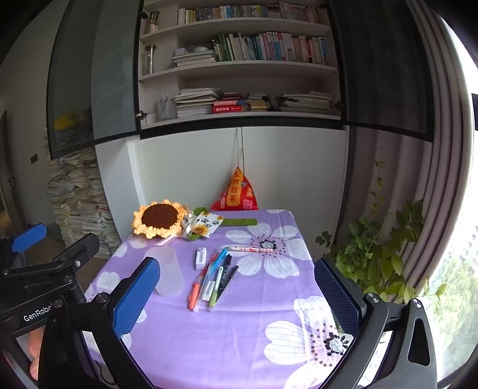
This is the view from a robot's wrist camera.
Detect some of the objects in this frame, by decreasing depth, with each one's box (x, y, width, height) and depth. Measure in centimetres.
- book: [212, 105, 32, 8]; 75.4 cm
- crochet sunflower: [132, 200, 55, 38]; 56.1 cm
- green leafy plant: [315, 161, 109, 142]; 50.7 cm
- white eraser: [195, 247, 11, 23]; 44.9 cm
- pen: [188, 253, 30, 57]; 36.9 cm

